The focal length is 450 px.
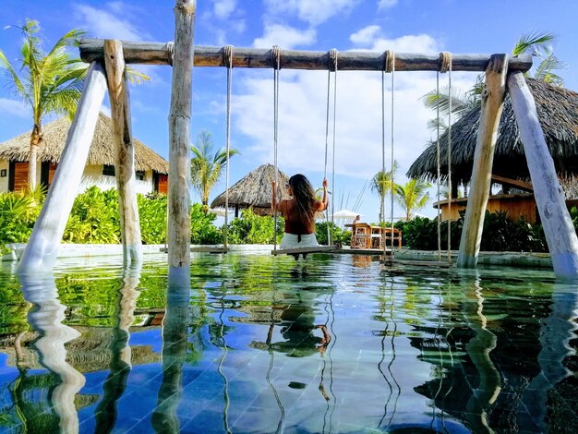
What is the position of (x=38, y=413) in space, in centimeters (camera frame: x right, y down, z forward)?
(-74, 58, 134)

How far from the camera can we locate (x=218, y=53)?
6.25 m

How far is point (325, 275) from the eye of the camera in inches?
246

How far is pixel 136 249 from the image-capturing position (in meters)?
7.61

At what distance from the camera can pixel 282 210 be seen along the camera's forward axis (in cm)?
689

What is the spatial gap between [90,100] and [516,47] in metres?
18.2

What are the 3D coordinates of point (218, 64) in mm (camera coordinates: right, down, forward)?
(-987, -2135, 6340)

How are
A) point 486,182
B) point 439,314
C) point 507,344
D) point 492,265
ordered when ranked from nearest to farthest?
point 507,344, point 439,314, point 486,182, point 492,265

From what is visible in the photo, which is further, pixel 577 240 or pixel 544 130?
pixel 544 130

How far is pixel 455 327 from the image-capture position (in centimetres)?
265

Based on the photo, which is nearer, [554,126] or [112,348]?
[112,348]

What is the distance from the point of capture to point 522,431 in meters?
1.27

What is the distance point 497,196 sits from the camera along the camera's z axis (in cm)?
1280

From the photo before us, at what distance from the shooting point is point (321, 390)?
5.19 feet

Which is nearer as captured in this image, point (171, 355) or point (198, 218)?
point (171, 355)

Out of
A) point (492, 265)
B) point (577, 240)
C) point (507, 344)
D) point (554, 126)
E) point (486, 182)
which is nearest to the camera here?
point (507, 344)

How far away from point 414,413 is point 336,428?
0.89 feet

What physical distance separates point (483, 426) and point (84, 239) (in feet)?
43.2

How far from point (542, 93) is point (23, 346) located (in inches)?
584

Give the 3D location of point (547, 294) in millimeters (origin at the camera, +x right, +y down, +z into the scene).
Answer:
(2461, 733, 4312)

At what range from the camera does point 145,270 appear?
6719mm

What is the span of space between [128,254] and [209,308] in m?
4.73

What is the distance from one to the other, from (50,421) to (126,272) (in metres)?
5.03
